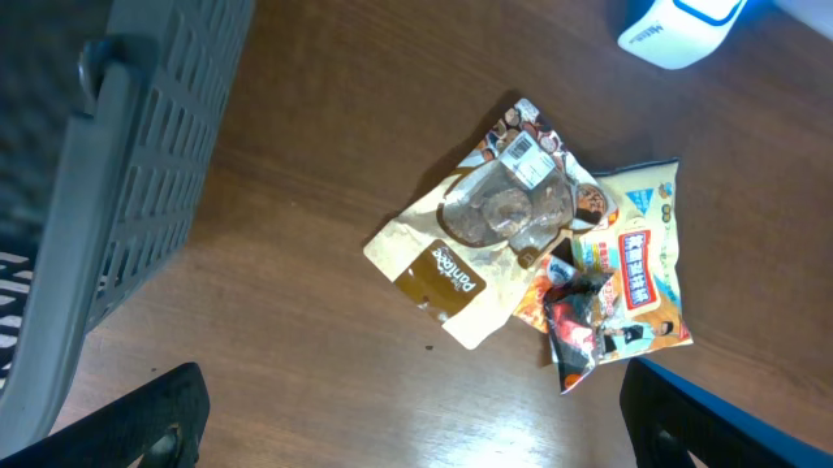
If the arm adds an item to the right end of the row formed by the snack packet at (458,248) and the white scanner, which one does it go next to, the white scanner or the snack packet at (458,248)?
the white scanner
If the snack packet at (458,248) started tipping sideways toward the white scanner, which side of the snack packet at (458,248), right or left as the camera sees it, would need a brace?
right
